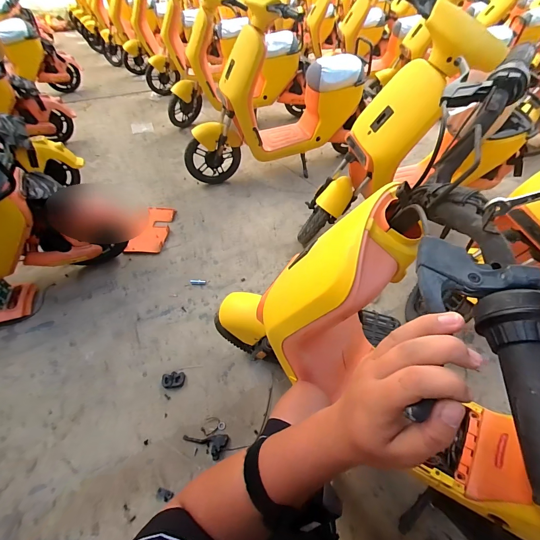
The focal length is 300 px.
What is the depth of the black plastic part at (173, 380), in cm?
113.7
